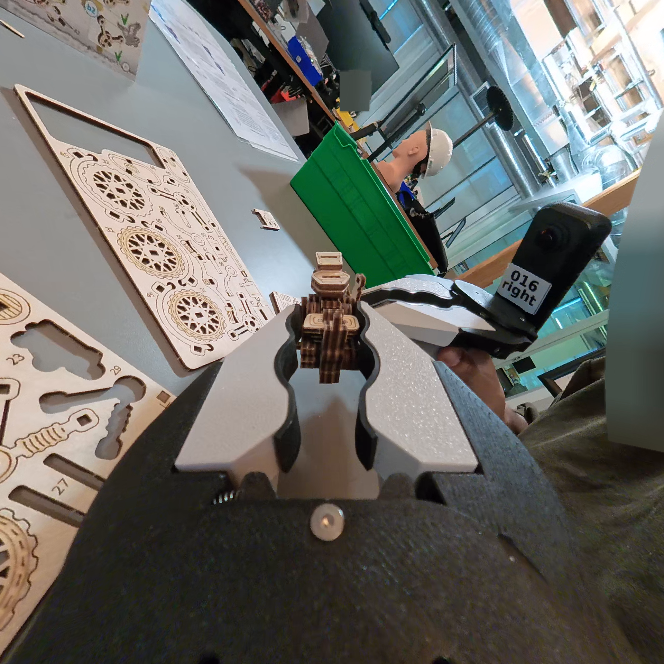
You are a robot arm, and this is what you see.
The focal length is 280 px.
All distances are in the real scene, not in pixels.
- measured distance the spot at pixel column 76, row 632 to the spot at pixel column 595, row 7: 492.4 centimeters.
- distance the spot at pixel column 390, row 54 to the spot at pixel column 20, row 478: 631.7 centimeters.
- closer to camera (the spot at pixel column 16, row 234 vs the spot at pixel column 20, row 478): The spot at pixel column 20, row 478.
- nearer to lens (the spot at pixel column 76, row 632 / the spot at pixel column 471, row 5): The spot at pixel column 76, row 632.
